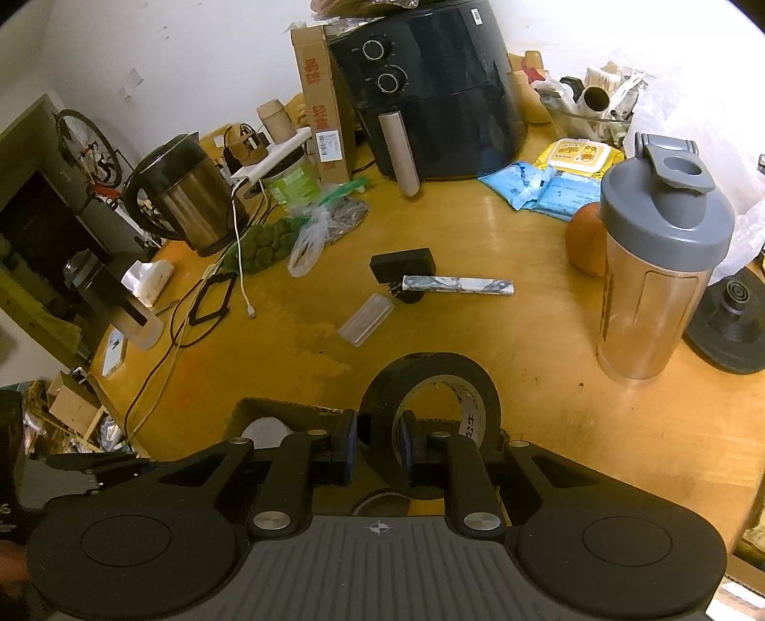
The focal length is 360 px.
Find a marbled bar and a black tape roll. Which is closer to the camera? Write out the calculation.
Marbled bar: at (460, 283), depth ≈ 37.1 cm
Black tape roll: at (430, 377), depth ≈ 13.8 cm
Depths: 13.8 < 37.1
Answer: black tape roll
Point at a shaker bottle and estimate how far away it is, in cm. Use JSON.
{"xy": [661, 268], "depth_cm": 14.6}
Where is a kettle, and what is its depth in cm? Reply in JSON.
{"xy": [183, 190], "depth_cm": 62.3}
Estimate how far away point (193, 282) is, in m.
0.683
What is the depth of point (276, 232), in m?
0.568
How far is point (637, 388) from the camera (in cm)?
25.0
